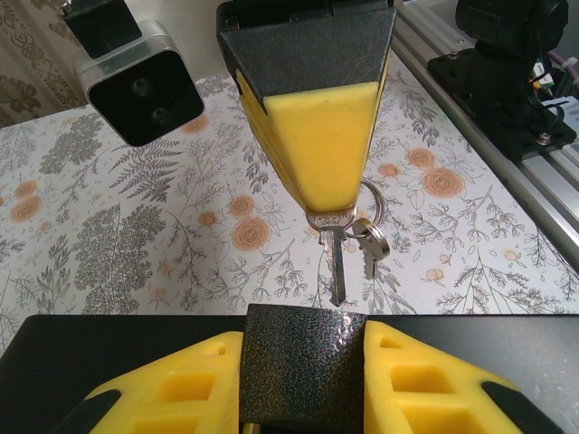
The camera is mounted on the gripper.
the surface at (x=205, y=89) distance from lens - 53.7 cm
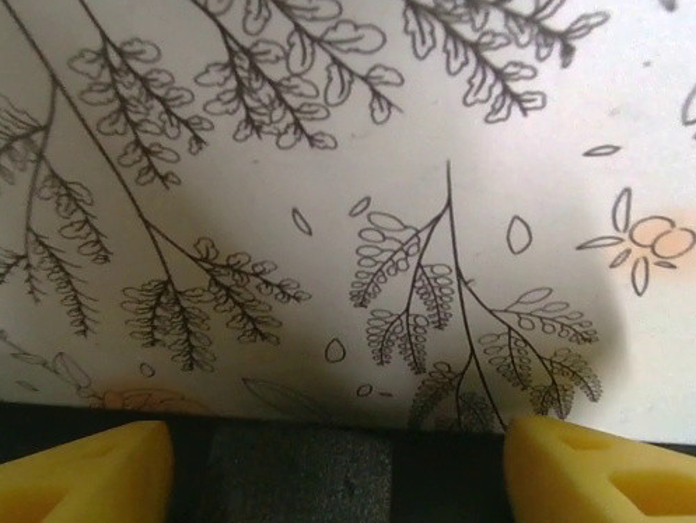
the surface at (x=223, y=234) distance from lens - 7.3 cm
